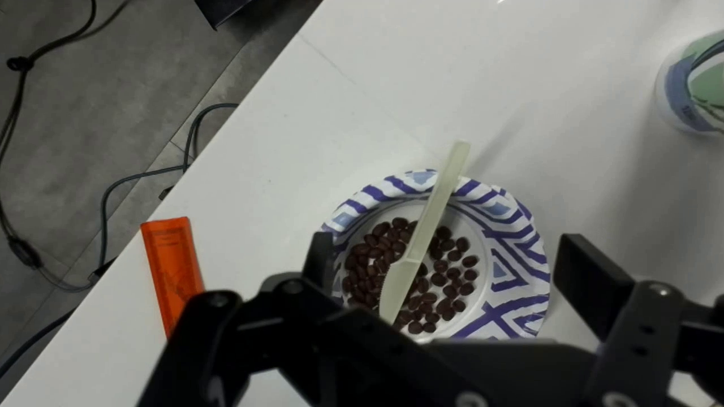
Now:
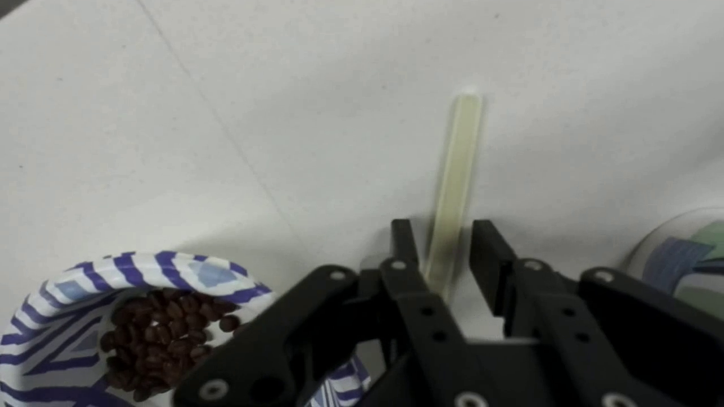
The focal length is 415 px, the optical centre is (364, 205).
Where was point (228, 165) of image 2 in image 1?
[390, 130]
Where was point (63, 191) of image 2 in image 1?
[296, 188]
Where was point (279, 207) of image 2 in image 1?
[427, 146]
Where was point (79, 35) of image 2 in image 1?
[292, 85]
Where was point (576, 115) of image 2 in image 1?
[580, 18]
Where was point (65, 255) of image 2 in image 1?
[303, 234]
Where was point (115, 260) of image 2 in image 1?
[362, 190]
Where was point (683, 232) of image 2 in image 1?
[678, 57]
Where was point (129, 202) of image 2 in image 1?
[336, 179]
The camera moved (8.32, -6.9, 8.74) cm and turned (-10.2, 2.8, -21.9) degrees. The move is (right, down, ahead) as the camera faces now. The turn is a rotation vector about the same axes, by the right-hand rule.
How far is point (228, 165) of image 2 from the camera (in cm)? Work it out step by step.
In image 1: (390, 130)
Lens distortion: small
With the camera's turn undone = (390, 130) rotated by (10.2, -2.8, 21.9) degrees = (412, 65)
Shift in x = 412 - 228 = 184 px
Pixels from centre = 412 - 364 = 48 px
Depth = (focal length · move right - pixels from centre · move ahead) / shift = (415 · 8.32 - 48 · 8.74) / 184 = (3452.8 - 419.52) / 184 = 3033.28 / 184 = 16.5 cm
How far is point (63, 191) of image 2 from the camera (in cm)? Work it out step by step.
In image 1: (296, 188)
Lens distortion: small
With the camera's turn undone = (296, 188) rotated by (10.2, -2.8, 21.9) degrees = (299, 85)
Shift in x = 299 - 63 = 236 px
Pixels from centre = 299 - 364 = -65 px
Depth = (focal length · move right - pixels from centre · move ahead) / shift = (415 · 8.32 - (-65) · 8.74) / 236 = (3452.8 - (-568.1)) / 236 = 4020.9 / 236 = 17.0 cm
